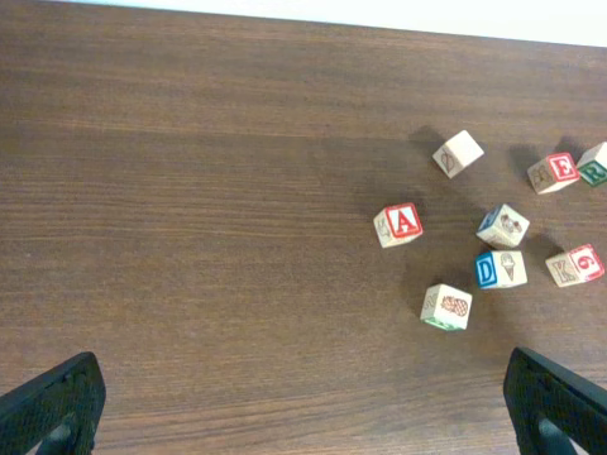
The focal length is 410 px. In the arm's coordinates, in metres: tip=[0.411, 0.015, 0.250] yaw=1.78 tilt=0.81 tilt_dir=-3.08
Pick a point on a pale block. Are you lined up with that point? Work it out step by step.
Pale block: pixel (459, 152)
Going straight down, the gripper lands at: (256, 373)
Error right in the picture ≈ 0.188 m
Error up in the picture ≈ 0.207 m
Picture right, in the arm's axes = (cos(yaw), sin(yaw)) = (cos(1.78), sin(1.78)) = (-0.208, 0.978)
Picture up, in the arm's axes = (-sin(yaw), cos(yaw)) = (-0.978, -0.208)
Move = error right × picture right + error up × picture up = 0.188 × (-0.208, 0.978) + 0.207 × (-0.978, -0.208) = (-0.242, 0.141) m
Target = tip + move = (0.411, 0.015) + (-0.242, 0.141) = (0.169, 0.156) m
Distance to move = √((-0.242)² + 0.141²) = 0.280 m
Lined up (within 0.02 m)? 0.280 ≥ 0.02, so no
